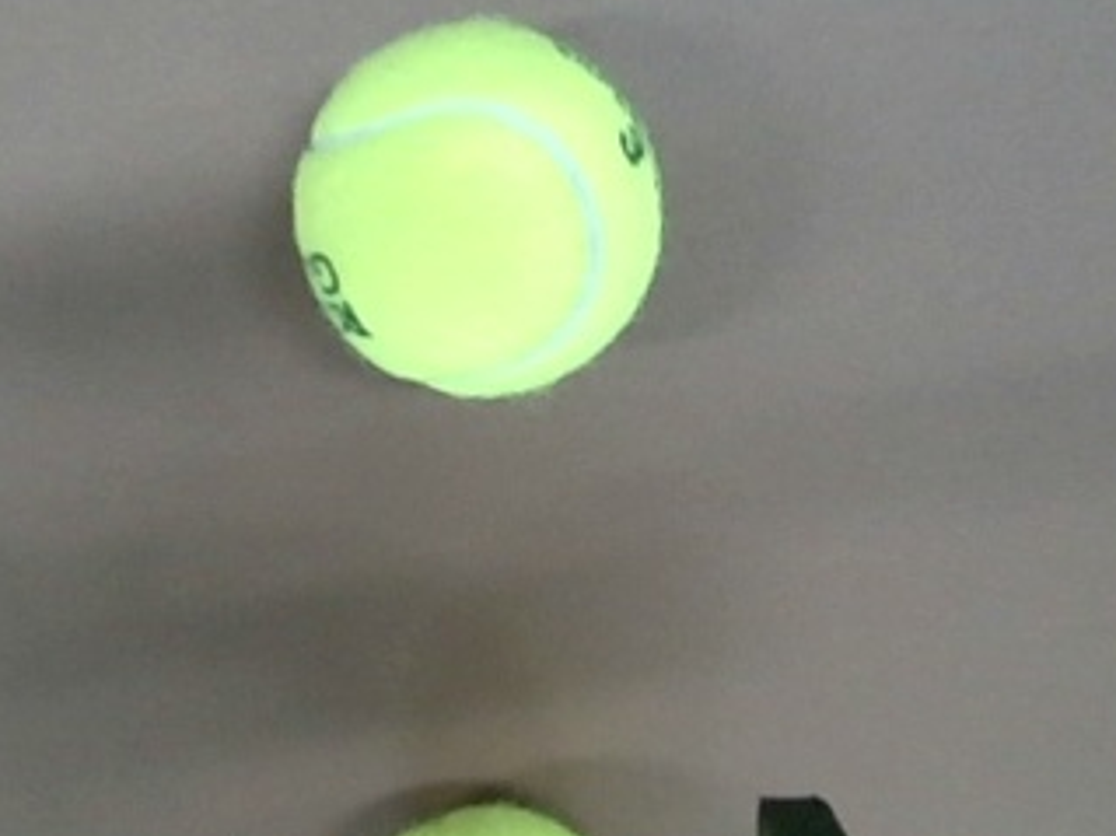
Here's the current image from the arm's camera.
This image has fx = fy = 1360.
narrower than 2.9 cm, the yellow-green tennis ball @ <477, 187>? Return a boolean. false
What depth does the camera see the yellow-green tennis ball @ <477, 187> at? 22 cm
